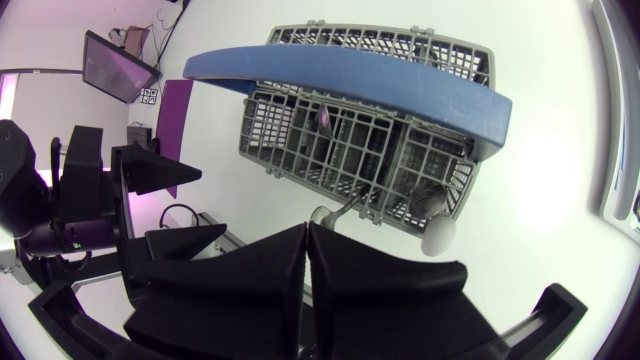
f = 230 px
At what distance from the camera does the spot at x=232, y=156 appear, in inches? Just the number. 17.0
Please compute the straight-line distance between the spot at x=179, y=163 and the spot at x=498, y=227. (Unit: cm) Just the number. 36.5
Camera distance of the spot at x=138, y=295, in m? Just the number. 0.101
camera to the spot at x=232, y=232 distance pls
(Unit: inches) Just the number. 17.4
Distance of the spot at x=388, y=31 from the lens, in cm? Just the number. 14.8
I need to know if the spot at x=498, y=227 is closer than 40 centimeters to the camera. yes
